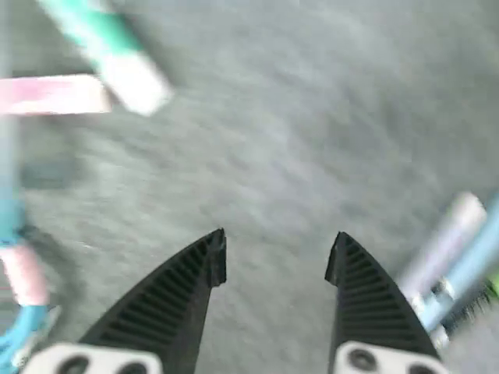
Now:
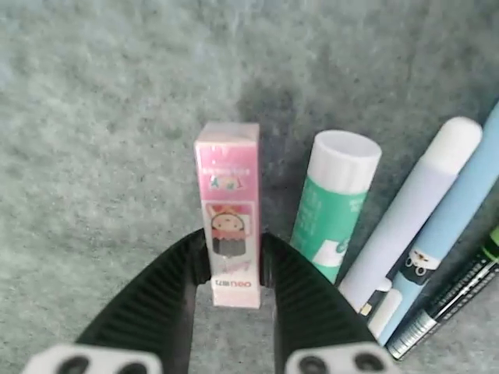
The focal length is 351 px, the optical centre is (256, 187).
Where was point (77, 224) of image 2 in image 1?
[250, 218]
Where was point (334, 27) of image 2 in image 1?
[467, 151]
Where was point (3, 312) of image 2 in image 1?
[131, 273]
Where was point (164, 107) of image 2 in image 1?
[356, 162]
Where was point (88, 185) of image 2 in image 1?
[277, 193]
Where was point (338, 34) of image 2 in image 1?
[467, 155]
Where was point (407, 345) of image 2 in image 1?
hidden
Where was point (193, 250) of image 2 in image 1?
on the gripper
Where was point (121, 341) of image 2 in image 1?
on the gripper
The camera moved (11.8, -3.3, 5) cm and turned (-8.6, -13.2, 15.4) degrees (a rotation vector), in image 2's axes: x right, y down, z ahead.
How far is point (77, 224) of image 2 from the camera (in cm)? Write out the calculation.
In image 1: (250, 218)
Lens distortion: small
Without the rotation = (250, 218) rotated by (8.6, 13.2, -15.4) degrees = (333, 155)
Parallax in x = 333 - 77 = 256 px
Pixels from centre = 333 - 256 = 77 px
Depth = (focal length · move right - pixels from centre · move ahead) / parallax = (351 · 11.8 - 77 · 5) / 256 = (4141.8 - 385) / 256 = 3756.8 / 256 = 14.7 cm
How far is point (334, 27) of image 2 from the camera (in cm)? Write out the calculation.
In image 1: (467, 151)
Lens distortion: small
Without the rotation = (467, 151) rotated by (8.6, 13.2, -15.4) degrees = (579, 3)
Parallax in x = 579 - 334 = 245 px
Pixels from centre = 579 - 256 = 323 px
Depth = (focal length · move right - pixels from centre · move ahead) / parallax = (351 · 11.8 - 323 · 5) / 245 = (4141.8 - 1615) / 245 = 2526.8 / 245 = 10.3 cm
